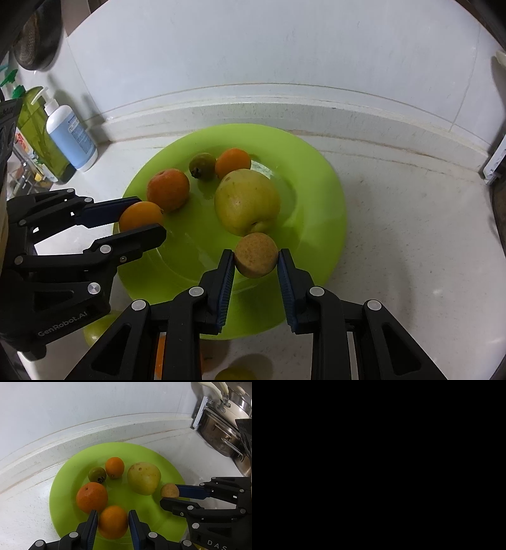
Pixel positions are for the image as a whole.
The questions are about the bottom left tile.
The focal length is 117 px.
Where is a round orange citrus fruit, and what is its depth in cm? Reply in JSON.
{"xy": [113, 522], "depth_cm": 10.4}
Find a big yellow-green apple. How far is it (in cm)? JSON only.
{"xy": [144, 478], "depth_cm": 15.1}
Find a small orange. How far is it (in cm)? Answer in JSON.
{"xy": [114, 467], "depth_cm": 18.1}
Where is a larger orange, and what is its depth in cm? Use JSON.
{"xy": [92, 497], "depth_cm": 14.0}
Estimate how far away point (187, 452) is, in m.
0.271
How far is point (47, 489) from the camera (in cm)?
18.8
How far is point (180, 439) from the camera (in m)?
0.309
